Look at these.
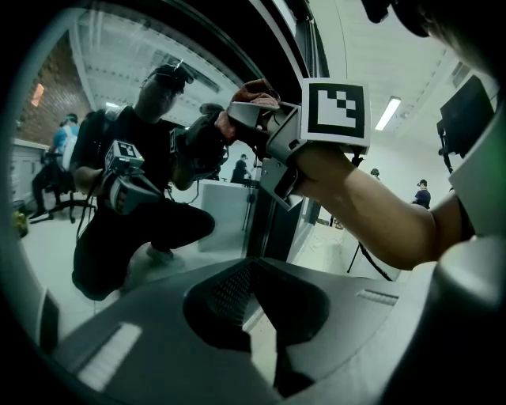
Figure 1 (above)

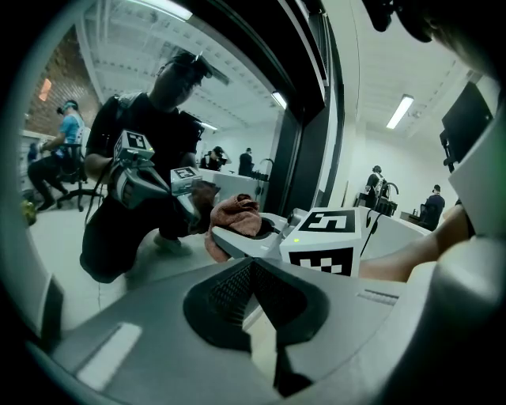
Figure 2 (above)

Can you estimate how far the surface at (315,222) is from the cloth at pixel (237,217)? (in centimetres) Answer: Roughly 10.3 centimetres.
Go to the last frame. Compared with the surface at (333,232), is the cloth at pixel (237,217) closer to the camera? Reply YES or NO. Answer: NO.
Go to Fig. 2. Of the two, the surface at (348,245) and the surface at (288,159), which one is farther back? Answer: The surface at (288,159) is farther.
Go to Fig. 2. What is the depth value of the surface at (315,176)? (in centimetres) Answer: 38.2 centimetres, roughly.
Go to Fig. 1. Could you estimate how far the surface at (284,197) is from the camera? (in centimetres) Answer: 15.9 centimetres from the camera.
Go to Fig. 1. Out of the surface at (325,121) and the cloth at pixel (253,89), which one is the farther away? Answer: Probably the cloth at pixel (253,89).
